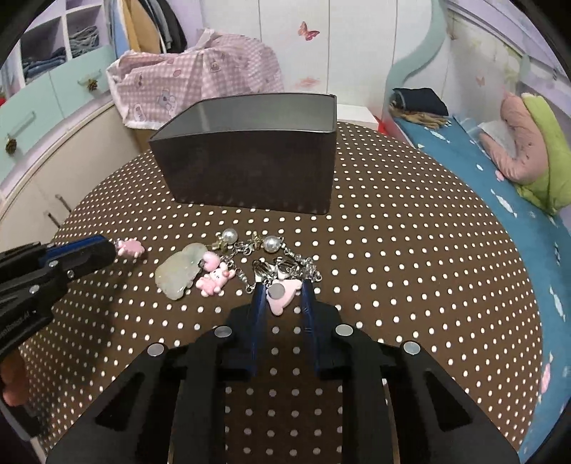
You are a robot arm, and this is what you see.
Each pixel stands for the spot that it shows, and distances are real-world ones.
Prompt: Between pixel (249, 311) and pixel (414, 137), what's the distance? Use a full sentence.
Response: The 3D distance between pixel (249, 311) and pixel (414, 137) comes to 112.8 centimetres.

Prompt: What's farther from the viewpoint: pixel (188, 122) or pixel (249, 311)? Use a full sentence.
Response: Looking at pixel (188, 122) and pixel (249, 311), the one further back is pixel (188, 122).

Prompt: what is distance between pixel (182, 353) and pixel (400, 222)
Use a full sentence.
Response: Pixel (182, 353) and pixel (400, 222) are 17.0 centimetres apart.

